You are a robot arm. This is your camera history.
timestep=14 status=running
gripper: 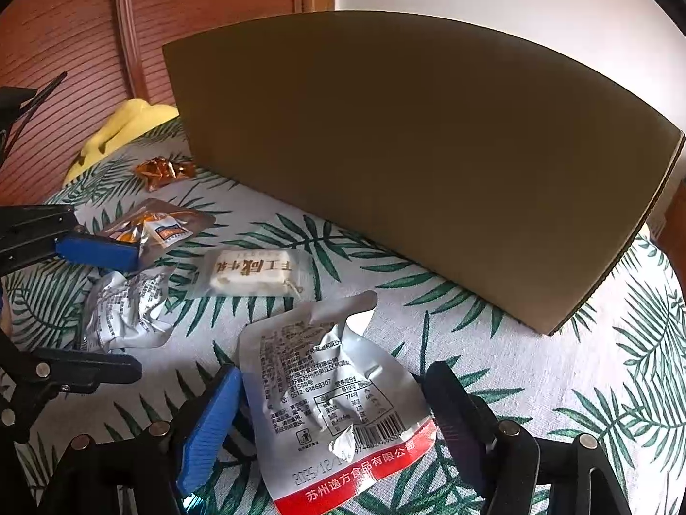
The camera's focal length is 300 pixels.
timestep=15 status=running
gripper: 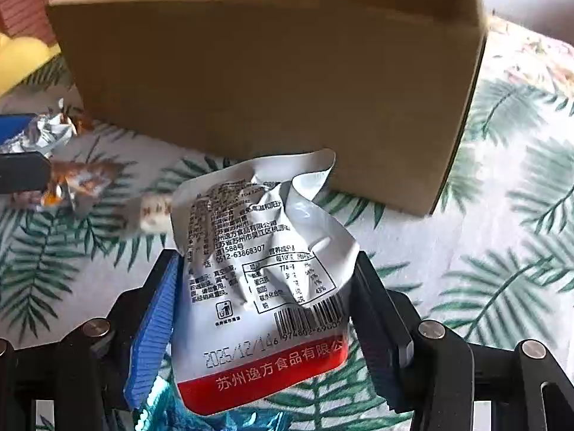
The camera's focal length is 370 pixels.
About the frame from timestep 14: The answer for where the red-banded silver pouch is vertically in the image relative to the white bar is down.
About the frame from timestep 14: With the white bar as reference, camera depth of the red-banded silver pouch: closer.
